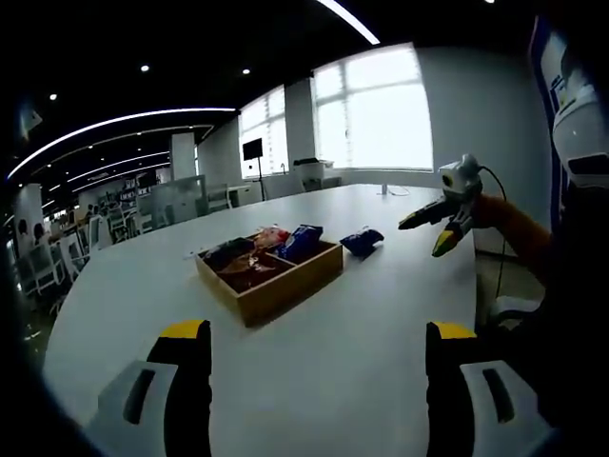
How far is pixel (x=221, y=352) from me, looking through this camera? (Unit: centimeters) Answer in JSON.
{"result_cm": 17.5}

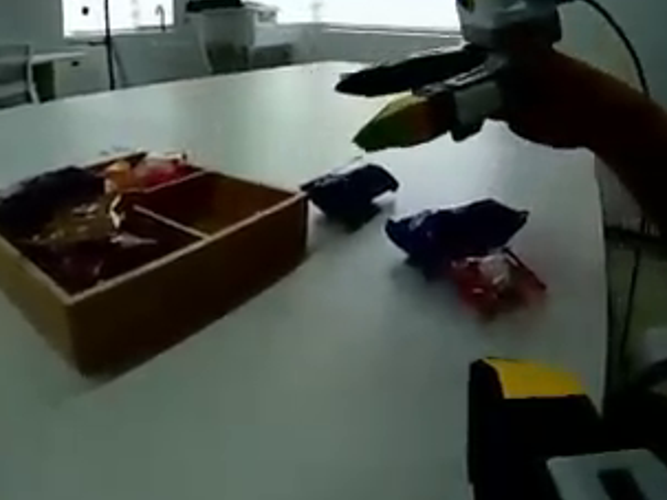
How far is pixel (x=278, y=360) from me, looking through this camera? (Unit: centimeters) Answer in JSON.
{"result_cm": 25.0}

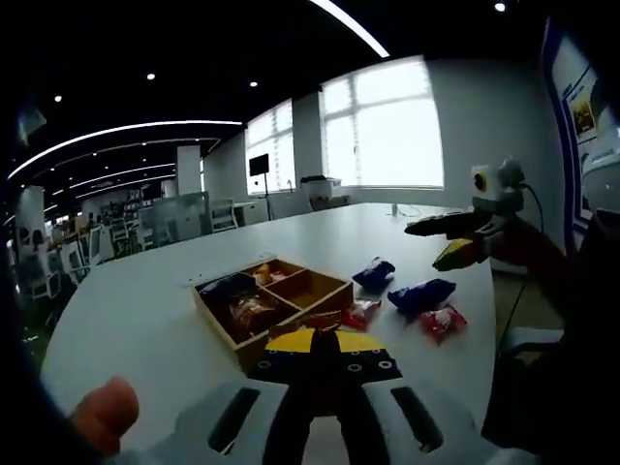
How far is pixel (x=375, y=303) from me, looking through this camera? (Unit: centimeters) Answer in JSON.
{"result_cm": 29.5}

